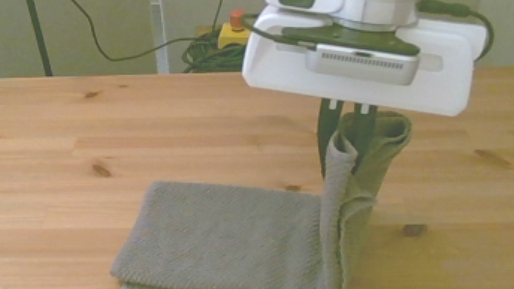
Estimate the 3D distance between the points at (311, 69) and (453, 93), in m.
0.123
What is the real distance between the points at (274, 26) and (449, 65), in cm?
15.2
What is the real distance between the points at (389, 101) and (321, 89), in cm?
6.0
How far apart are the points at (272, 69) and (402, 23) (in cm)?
11.9
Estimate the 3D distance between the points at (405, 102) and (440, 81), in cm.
3.4
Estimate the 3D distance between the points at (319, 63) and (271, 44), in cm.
4.6
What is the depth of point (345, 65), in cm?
50.8
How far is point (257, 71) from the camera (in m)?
0.526
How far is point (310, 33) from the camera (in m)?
0.506
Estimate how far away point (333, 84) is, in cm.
51.7
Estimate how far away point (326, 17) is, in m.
0.491
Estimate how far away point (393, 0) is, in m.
0.457
